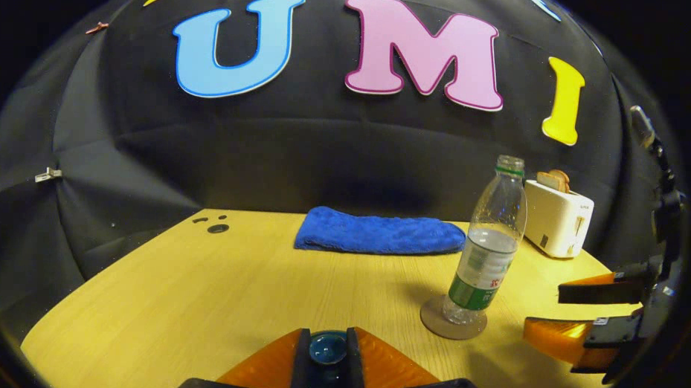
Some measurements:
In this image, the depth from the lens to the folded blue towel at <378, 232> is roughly 490 millimeters.
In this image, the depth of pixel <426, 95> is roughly 443 millimeters.
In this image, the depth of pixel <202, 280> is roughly 309 millimeters.
